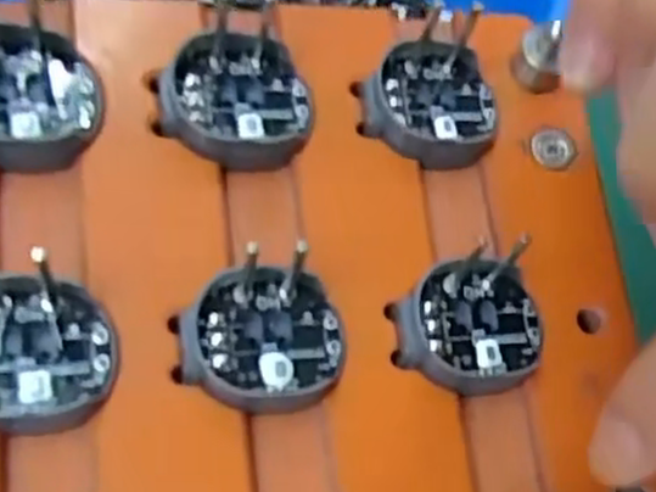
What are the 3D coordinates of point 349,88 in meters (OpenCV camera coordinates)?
(0.005, -0.033, 0.201)

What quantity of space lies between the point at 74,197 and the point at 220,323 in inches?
1.51

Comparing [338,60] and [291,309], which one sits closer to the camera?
[291,309]

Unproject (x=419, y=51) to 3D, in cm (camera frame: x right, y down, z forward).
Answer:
(2.0, -4.1, 20.2)

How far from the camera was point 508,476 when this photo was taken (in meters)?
0.170

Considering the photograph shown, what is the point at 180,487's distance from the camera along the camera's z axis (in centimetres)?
16.0

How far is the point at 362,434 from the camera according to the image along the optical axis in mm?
169

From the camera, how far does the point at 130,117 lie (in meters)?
0.189

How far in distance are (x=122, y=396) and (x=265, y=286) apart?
3.2 centimetres

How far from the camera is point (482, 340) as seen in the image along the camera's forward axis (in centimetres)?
17.7

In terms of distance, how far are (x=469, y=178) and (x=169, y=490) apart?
0.295ft

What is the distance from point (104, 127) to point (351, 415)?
7.2 cm

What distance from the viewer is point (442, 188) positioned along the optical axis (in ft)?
0.654

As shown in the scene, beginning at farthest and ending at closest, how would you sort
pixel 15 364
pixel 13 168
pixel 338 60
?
pixel 338 60 > pixel 13 168 > pixel 15 364

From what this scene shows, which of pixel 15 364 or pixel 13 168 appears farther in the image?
pixel 13 168

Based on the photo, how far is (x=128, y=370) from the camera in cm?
16.8

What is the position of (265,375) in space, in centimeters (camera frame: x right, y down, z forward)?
(-1.1, 2.3, 16.8)

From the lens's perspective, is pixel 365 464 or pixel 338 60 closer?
pixel 365 464

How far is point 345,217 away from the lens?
187 mm

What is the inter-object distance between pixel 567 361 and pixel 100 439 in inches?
3.54

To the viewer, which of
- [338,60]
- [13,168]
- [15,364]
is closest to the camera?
[15,364]

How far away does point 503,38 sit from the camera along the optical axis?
0.214m

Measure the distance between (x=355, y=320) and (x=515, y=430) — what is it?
38 mm
